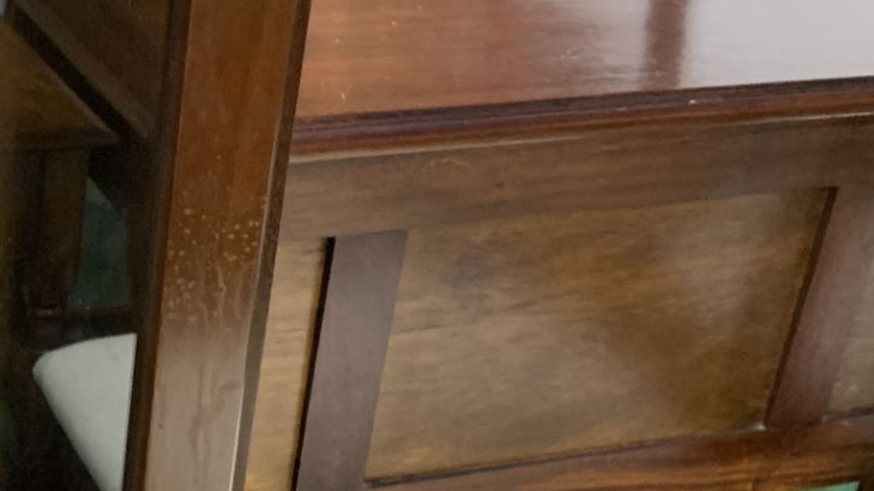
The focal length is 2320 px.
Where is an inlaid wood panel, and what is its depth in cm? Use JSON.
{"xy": [585, 332], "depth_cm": 180.2}
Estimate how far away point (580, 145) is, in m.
1.678
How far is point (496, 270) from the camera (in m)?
1.732
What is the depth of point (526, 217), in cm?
171.5
